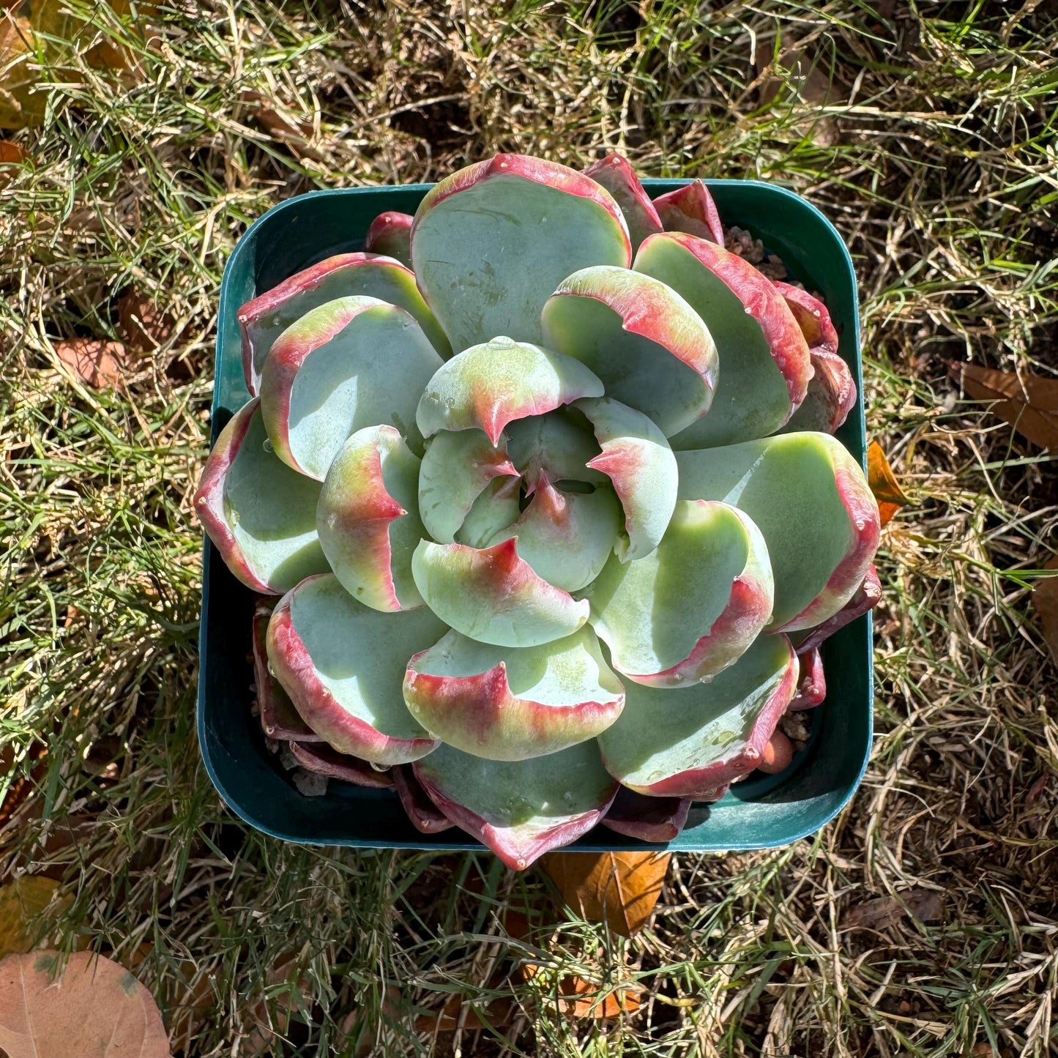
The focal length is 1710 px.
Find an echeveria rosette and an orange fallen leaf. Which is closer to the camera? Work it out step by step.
Echeveria rosette: at (539, 504), depth ≈ 20.9 cm
Orange fallen leaf: at (610, 884), depth ≈ 28.1 cm
Depths: 20.9 < 28.1
Closer: echeveria rosette
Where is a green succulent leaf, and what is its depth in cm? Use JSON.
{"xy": [509, 244], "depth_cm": 22.3}
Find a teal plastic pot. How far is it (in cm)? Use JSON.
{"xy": [383, 810], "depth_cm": 24.4}
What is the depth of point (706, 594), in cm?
21.5
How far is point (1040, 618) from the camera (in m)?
0.300
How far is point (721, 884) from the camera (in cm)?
29.4
